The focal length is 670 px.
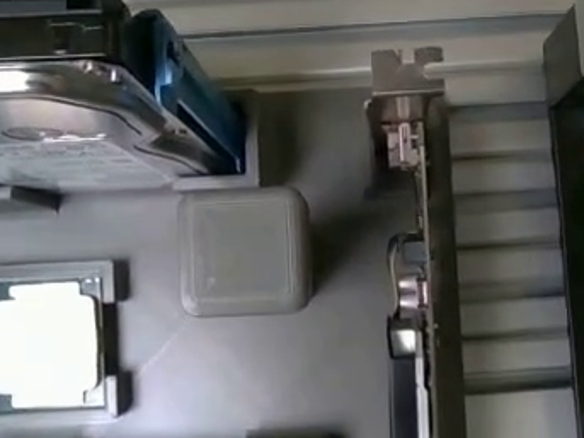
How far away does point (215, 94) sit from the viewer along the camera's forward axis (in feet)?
0.745

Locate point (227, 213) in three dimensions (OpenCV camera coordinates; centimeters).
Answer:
(-1.4, -0.1, 15.3)

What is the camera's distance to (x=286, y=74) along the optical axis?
0.307 m

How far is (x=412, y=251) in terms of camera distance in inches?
8.41

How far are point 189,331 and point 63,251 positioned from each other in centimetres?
6.4

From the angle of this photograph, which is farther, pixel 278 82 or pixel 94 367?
pixel 278 82

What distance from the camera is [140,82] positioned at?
0.164m

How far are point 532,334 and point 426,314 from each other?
100 mm

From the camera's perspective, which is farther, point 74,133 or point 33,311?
point 33,311

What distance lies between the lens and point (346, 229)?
0.291 metres

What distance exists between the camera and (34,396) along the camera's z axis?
0.926 feet

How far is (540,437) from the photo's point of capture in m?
0.278

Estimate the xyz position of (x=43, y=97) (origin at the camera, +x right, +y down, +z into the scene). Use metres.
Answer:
(-0.056, -0.027, 0.160)

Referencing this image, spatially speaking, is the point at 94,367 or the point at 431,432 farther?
the point at 94,367

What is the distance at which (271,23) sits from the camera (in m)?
0.310

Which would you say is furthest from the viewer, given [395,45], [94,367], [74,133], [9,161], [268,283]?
[395,45]

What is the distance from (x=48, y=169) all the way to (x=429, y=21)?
173 mm

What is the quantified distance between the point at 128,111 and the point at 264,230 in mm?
51

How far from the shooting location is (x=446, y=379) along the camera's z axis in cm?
27.5

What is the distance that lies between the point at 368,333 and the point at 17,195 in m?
0.149

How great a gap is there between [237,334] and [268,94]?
0.105 meters

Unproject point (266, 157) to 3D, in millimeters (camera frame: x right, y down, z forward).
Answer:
(-10, -25, 276)

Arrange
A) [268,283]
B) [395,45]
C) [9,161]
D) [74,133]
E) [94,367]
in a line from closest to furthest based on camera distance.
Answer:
[268,283] → [74,133] → [9,161] → [94,367] → [395,45]
